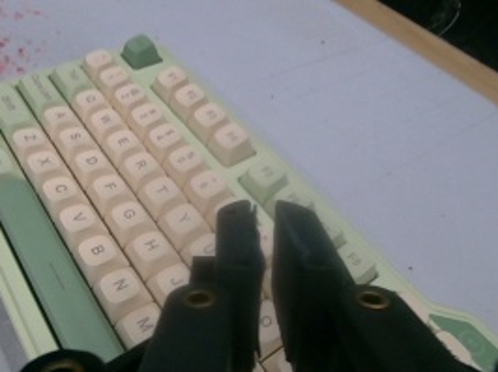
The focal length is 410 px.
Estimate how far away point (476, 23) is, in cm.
151.4
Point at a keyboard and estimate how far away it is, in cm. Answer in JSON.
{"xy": [100, 154], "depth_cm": 19.7}
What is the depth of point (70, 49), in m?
0.298
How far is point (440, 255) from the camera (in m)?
0.226
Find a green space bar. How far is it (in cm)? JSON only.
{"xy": [79, 324], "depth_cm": 14.5}
